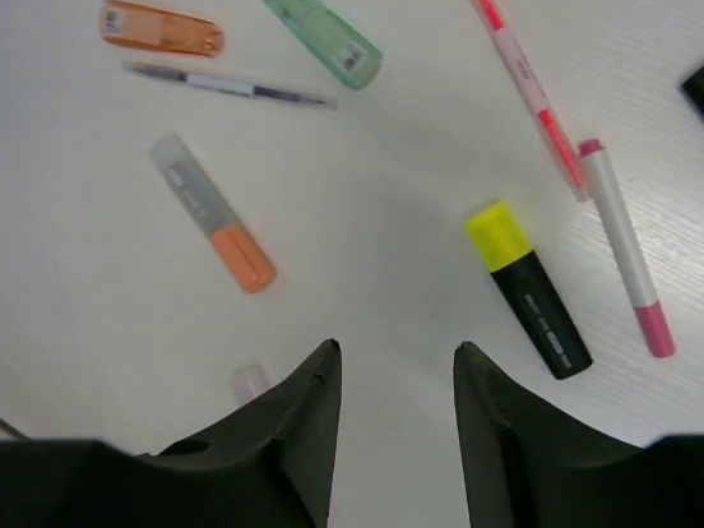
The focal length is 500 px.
Q1. Is the orange highlighter at [240, 253] left or right of the gripper, and by how much? No need to be exact. Tell me briefly.
A1. 0.10 m left, more or less.

Q2. Must the jaws be moved left so they line up with the mint green highlighter at [334, 42]?
A2. yes

Q3. Distance, please: fingertips to the thin pink highlighter pen at [513, 55]. No need to be exact. Tell me briefly.
A3. roughly 0.19 m

